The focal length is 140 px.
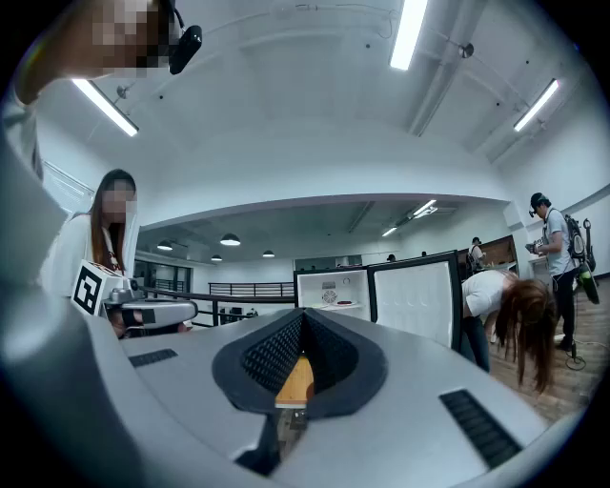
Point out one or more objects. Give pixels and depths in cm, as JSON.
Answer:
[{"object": "fridge", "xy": [334, 292], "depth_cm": 91.6}]

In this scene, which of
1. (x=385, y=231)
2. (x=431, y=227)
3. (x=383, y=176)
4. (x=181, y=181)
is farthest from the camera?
(x=385, y=231)

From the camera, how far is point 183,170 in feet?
6.79

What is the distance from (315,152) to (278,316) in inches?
90.89

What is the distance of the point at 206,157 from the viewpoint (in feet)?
6.75

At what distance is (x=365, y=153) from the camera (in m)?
1.91

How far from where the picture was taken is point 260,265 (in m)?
5.37

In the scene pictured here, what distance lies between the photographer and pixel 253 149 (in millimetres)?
2019

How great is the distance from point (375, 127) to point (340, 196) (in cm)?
163.6

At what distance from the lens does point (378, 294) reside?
2.089 ft

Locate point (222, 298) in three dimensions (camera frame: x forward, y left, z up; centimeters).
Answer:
(156.7, 100.9, -73.7)

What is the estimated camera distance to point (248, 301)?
5.056ft

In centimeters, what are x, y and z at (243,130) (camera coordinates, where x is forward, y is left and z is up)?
(207.9, 107.4, 192.6)

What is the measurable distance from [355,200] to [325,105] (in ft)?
5.50

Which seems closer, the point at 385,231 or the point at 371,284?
the point at 371,284

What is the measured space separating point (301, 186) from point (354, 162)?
33.95 inches

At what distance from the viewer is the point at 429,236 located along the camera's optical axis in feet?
13.36

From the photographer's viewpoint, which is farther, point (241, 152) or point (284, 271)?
point (284, 271)
